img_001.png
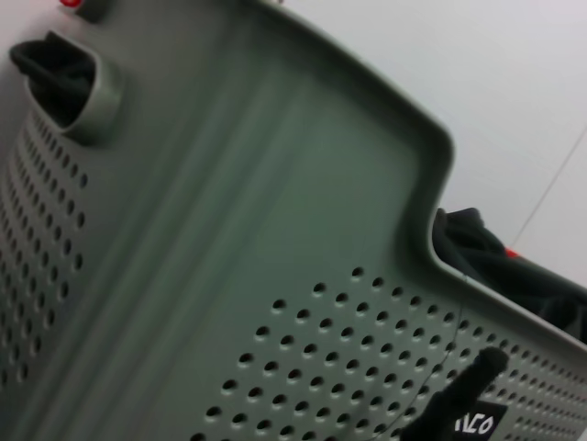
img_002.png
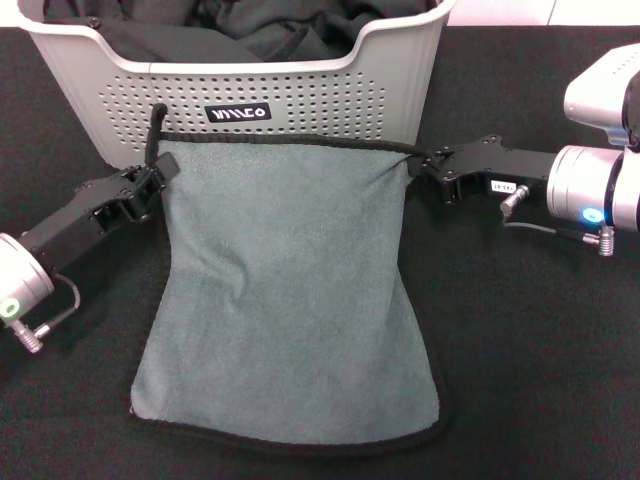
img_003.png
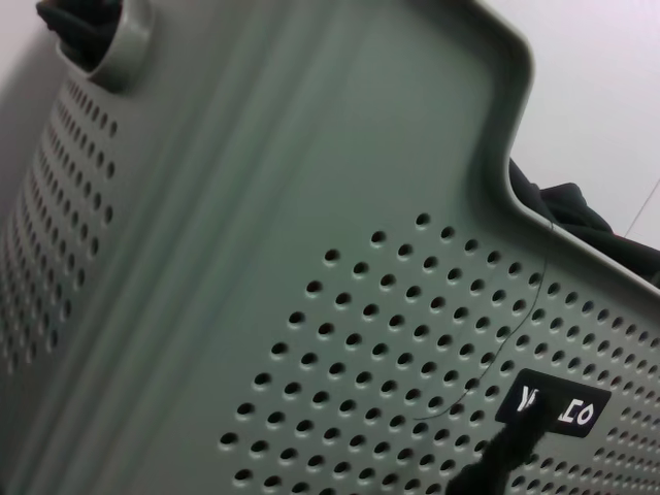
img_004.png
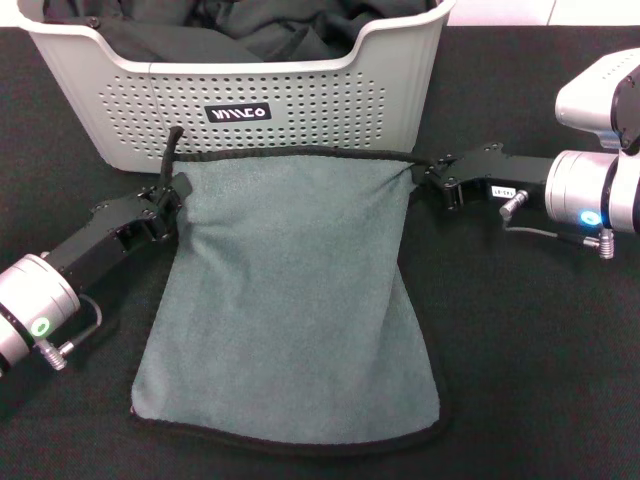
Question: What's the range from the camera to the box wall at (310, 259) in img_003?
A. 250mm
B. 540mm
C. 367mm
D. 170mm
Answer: D

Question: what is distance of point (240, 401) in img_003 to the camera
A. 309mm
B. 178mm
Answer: B

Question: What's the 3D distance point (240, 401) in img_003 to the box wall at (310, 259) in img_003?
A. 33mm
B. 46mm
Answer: B

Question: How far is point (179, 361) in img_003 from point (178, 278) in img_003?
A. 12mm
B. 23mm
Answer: B

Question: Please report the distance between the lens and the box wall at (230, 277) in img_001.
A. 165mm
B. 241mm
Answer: A

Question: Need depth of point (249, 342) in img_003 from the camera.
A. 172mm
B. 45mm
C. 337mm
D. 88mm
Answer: A

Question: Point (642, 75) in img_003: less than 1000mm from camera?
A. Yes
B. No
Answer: A

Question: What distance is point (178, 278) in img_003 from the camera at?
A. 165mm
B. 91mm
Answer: A

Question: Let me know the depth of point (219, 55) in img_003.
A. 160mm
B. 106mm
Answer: A

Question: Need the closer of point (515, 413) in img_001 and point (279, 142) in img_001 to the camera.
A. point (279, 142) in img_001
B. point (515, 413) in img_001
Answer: A

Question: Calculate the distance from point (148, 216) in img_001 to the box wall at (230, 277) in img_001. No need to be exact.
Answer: 30mm

